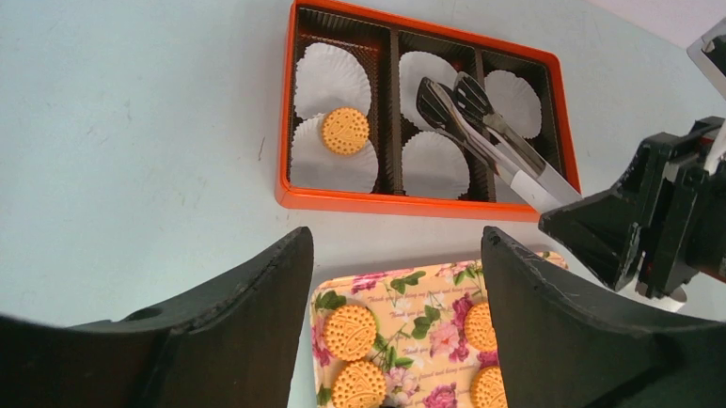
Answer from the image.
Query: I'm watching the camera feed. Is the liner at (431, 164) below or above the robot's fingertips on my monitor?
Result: Above.
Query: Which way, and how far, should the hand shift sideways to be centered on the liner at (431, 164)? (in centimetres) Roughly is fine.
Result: Right by 4cm.
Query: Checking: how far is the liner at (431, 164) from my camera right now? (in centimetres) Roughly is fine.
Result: Approximately 44cm.
